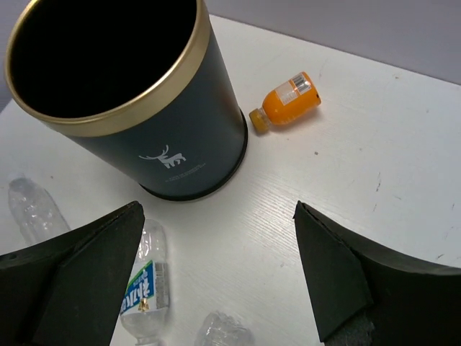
<question>Pulling the blue-capped bottle @ [146, 300] to centre it in the picture: is the leading edge its left or right side?
A. right
B. left</question>
<answer>A. right</answer>
<question>Would a small leftward step of the gripper, as seen by the wrist camera, shrink its side-to-side gap to the orange bottle @ [297, 96]?
A. no
B. yes</question>
<answer>A. no</answer>
<question>If the camera photo were rotated 180 degrees, which side of the blue-capped bottle @ [146, 300] would the orange bottle @ [297, 96] appear on: right or left?
A. right
B. left</question>
<answer>B. left</answer>
<question>Sorting by position in the frame with the lowest in the image listed first, which of the blue-capped bottle @ [146, 300] or the orange bottle @ [297, 96] comes first?
A. the orange bottle
B. the blue-capped bottle</question>
<answer>B. the blue-capped bottle</answer>
